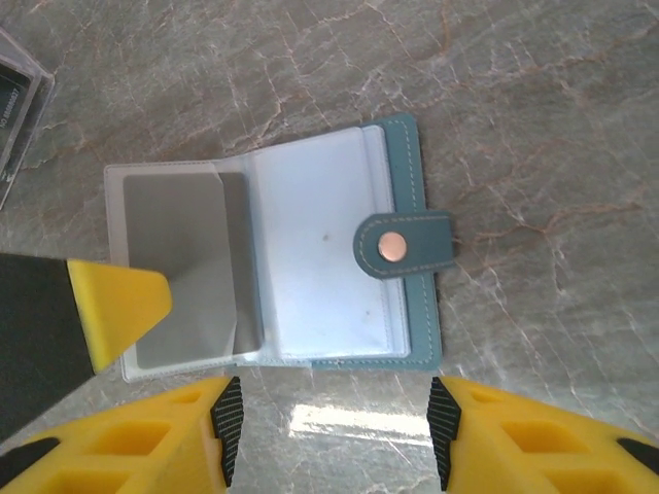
### Which one is more in the foreground, the dark card at <15, 103> or the grey credit card at <180, 268>? Format: JSON
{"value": "grey credit card"}

### How far from the camera would you say point <524, 143> is? Give it in millimeters. Format: JSON
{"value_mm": 151}

### how much further back is point <238, 338> compared to point <497, 375>
Give it in millimeters. Format: JSON
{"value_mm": 29}

### Along the viewing direction, how far away is the teal card holder at <417, 298>? Give it in millimeters. Format: JSON
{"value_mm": 163}

### What's the distance between the dark card at <15, 103> and point <421, 46>? Give it in millimeters. Format: JSON
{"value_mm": 255}

